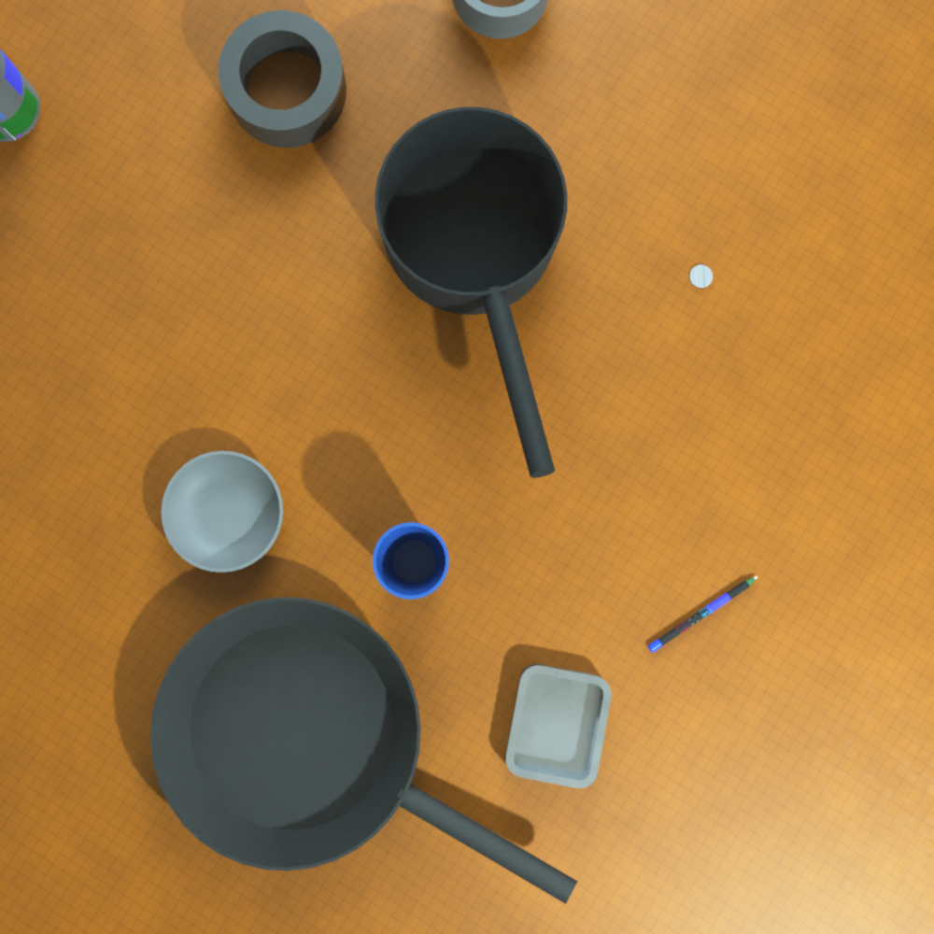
would the roll of tape at <268, 42> be more than 20 centimetres across
Return a boolean.
=> false
Depth to the bowl at <221, 511>, please. I need it in centimeters. Digits only.
=> 116.3
Straight-line distance, the bowl at <221, 511> to the pen at <700, 615>, in centimeters? Digits only.
=> 45.6
